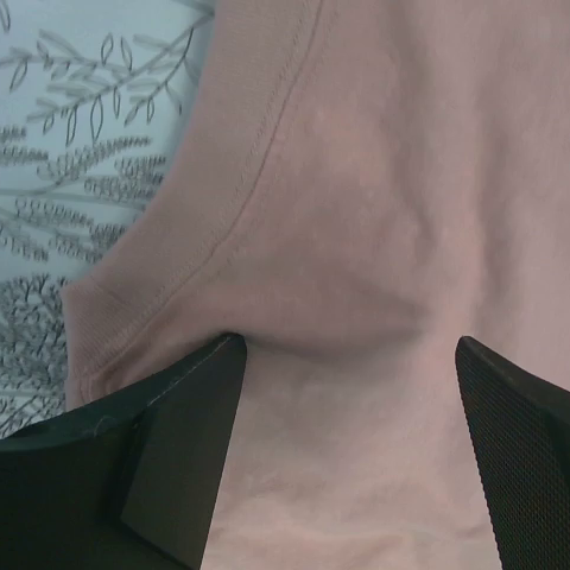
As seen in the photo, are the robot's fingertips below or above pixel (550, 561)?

above

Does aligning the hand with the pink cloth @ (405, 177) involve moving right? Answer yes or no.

yes

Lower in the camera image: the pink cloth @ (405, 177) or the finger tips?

the finger tips

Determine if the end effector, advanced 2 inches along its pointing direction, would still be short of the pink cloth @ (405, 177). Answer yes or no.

no

